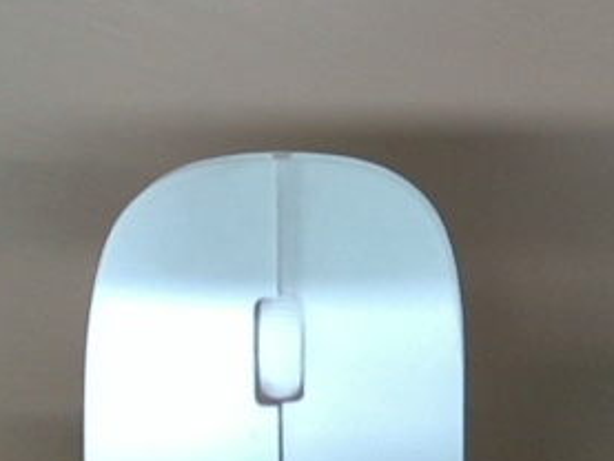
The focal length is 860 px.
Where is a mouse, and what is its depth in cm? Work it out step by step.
Position in the image: (271, 437)
Endpoints: (84, 448), (464, 432)
Span in the image = sqrt((464 - 84)^2 + (448 - 432)^2) = 380 px
True span: about 5.8 cm
Depth = focal length * true span / span in the image = 860 * 5.8 / 380 = 13.1 cm
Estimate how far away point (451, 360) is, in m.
0.134
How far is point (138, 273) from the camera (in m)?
0.129
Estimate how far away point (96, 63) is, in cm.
19.7
